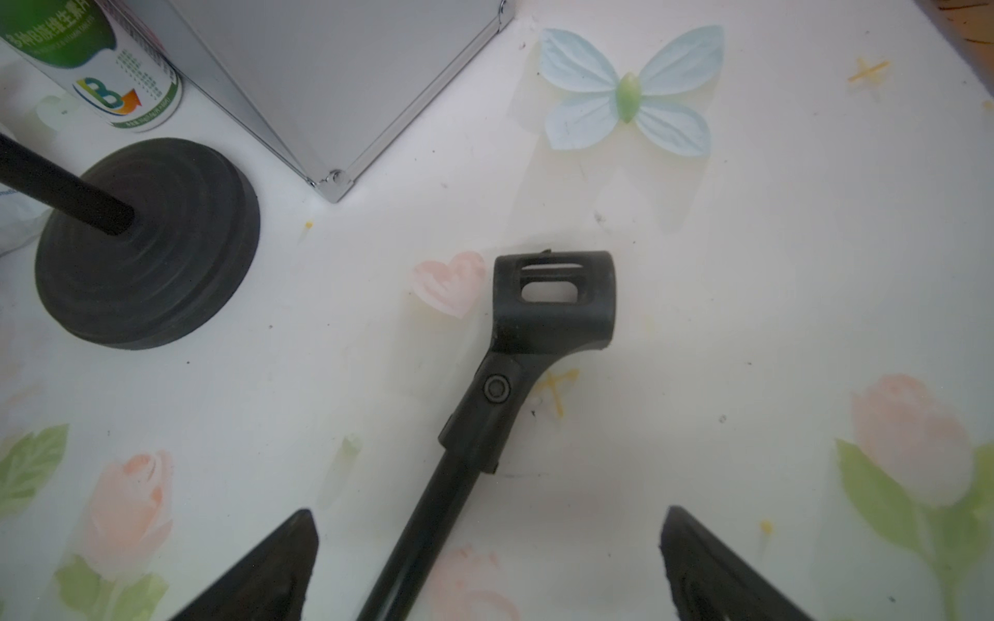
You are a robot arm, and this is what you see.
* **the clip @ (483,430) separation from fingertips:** 1.4in
